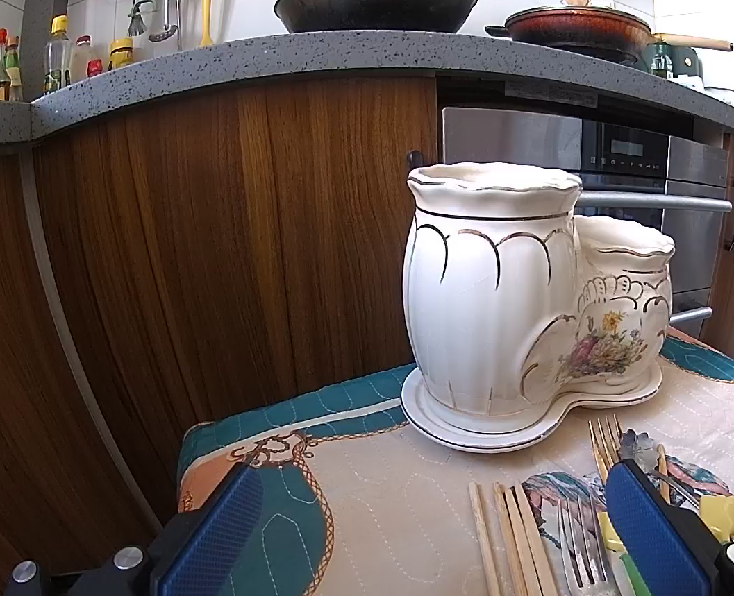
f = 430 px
- farther item, pixel (304, 88) vs pixel (423, 576): pixel (304, 88)
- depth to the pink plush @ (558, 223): not visible
- d(pixel (544, 474), the cream ceramic two-pot utensil holder @ (524, 309)): 9.9 cm
- which farther pixel (266, 32) vs the silver fork @ (600, 594): pixel (266, 32)
